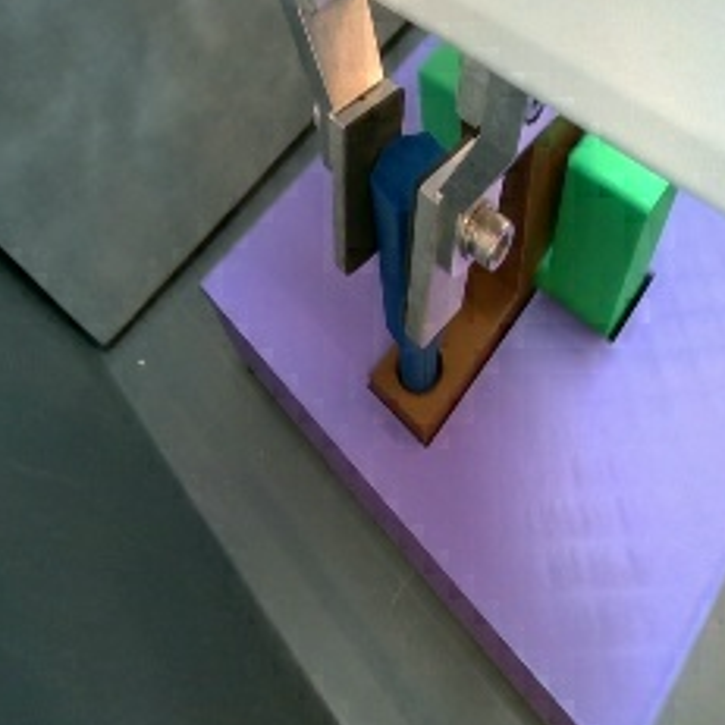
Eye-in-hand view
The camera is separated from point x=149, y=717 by 5.6in.
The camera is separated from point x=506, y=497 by 7.1in.
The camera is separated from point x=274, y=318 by 9.2in.
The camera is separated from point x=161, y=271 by 12.7in.
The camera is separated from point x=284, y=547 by 9.6in.
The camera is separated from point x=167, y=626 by 7.0in.
